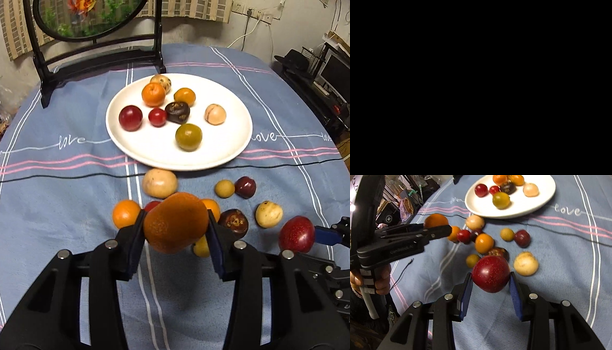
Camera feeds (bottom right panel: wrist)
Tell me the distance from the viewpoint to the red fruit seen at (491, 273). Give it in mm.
99
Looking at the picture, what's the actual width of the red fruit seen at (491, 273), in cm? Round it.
4
